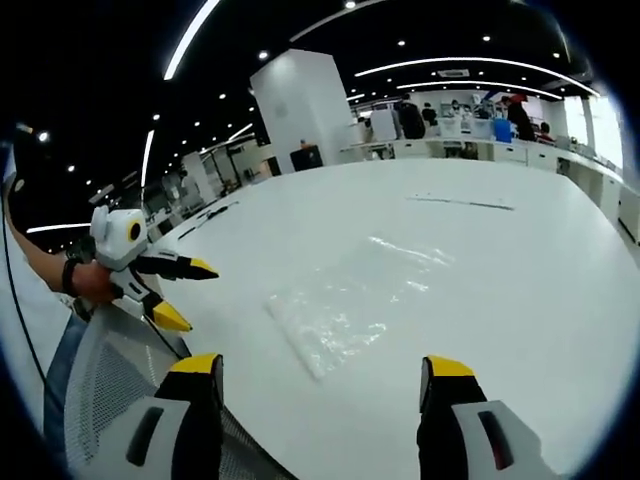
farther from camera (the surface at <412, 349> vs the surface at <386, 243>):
surface at <386, 243>
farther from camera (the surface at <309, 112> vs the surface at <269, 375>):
surface at <309, 112>
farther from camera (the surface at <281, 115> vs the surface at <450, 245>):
surface at <281, 115>
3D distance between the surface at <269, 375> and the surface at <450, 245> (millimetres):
331
